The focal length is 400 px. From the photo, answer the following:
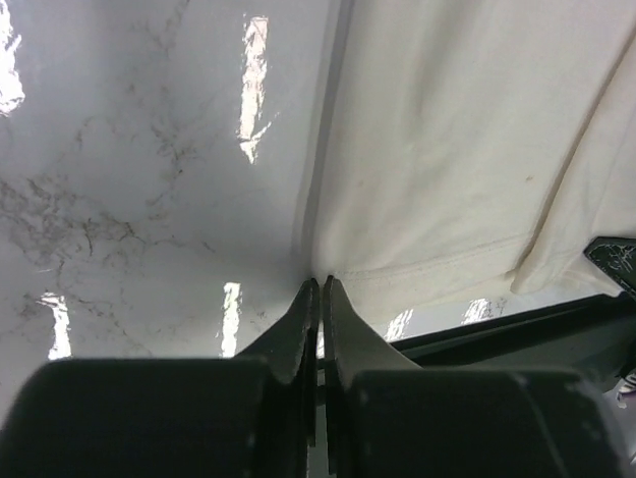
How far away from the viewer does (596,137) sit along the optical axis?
0.166m

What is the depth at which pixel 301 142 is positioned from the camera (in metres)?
0.119

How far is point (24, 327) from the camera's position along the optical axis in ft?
0.372

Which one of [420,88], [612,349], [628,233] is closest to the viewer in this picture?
[420,88]

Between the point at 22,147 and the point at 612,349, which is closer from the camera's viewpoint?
the point at 22,147

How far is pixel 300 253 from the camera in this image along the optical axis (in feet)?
0.462

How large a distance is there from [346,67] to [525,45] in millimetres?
67

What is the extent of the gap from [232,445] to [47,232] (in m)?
0.097

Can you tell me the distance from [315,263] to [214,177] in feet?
0.163

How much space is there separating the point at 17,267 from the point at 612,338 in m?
0.403

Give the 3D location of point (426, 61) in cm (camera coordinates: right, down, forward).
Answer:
(3.3, -5.4, 11.9)

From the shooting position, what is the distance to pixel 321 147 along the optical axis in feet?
0.400

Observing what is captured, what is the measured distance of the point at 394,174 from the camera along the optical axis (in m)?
0.135

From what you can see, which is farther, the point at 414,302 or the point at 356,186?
the point at 414,302

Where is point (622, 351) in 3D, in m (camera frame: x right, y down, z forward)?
(0.278, 0.102, 0.355)

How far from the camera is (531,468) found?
0.029 metres

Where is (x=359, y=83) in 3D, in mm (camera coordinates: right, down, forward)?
(12, -45, 114)

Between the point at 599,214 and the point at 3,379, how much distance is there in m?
0.261

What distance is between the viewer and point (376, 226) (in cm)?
14.4

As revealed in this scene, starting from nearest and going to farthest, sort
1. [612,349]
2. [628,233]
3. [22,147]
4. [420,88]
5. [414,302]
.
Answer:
[22,147] → [420,88] → [414,302] → [628,233] → [612,349]

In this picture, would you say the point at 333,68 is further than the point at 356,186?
No

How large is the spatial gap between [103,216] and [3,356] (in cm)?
5.3

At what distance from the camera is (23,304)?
0.110 metres
